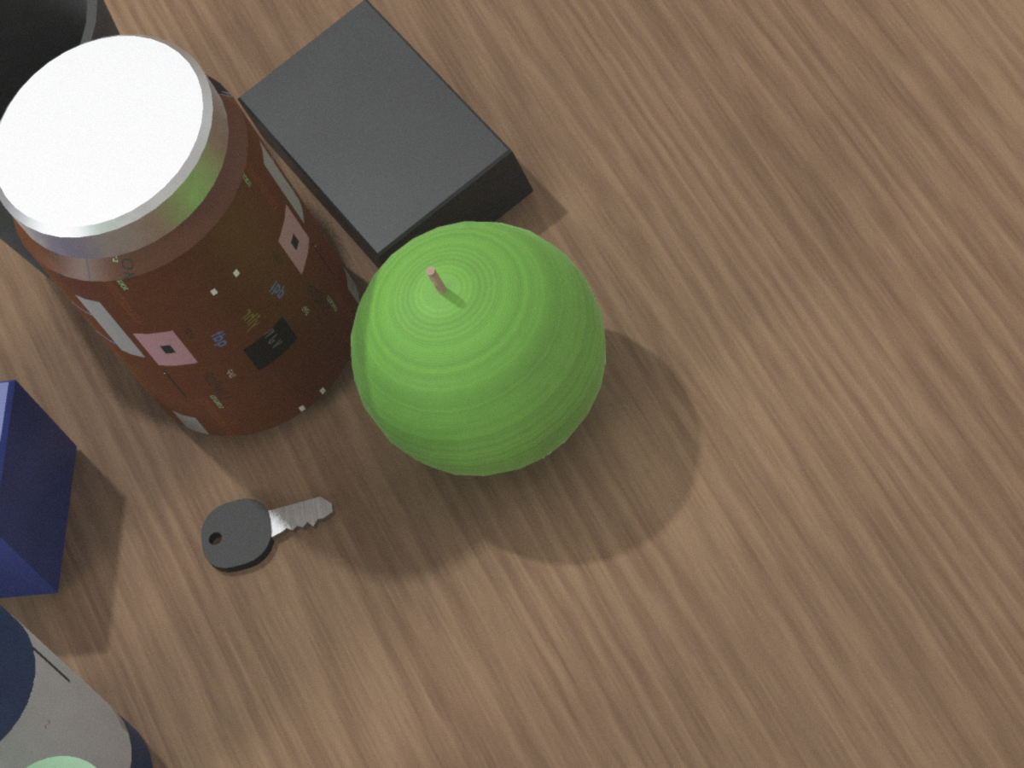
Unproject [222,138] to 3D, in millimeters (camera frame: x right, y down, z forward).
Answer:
(-75, -64, 738)

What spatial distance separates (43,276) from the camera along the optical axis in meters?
0.87

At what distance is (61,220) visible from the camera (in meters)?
0.73

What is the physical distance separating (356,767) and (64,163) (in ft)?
0.58

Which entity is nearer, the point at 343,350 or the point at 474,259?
the point at 474,259

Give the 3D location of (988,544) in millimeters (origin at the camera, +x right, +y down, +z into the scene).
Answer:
(124, 42, 737)

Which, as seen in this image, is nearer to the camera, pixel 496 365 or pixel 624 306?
pixel 496 365

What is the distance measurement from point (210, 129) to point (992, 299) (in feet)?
0.71

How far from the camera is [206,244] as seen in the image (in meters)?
0.74

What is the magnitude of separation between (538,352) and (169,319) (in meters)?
0.10

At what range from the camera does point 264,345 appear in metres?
0.78

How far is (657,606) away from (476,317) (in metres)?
0.09

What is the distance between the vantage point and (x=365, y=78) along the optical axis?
840 mm

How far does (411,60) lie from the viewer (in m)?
0.84

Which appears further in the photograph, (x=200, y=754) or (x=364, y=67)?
(x=364, y=67)

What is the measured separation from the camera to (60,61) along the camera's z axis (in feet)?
2.47

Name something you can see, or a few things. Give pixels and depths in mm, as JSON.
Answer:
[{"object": "key", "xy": [255, 530], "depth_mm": 801}]

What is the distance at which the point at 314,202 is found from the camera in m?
0.85
